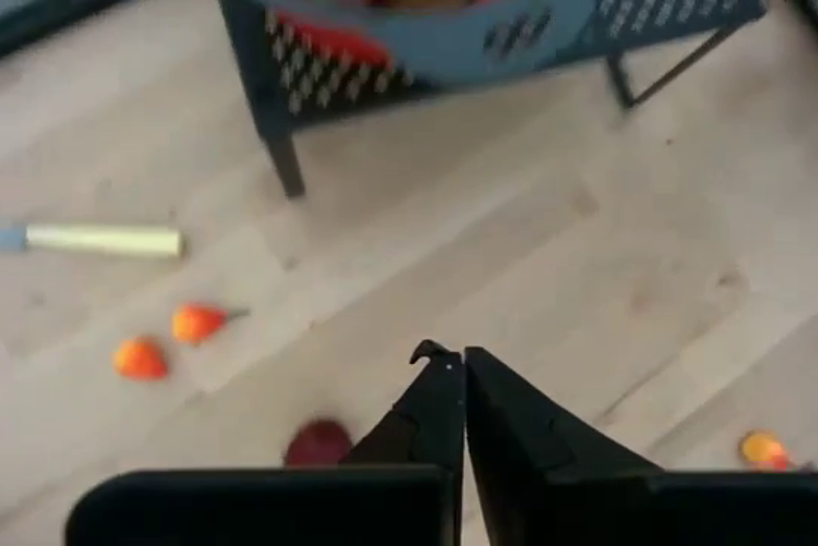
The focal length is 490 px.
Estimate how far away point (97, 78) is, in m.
0.378
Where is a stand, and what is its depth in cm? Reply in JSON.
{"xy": [277, 112], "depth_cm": 25.4}
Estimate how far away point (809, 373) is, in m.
0.425
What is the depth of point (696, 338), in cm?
41.6
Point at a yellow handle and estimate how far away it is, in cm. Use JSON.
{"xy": [105, 240], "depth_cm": 36.1}
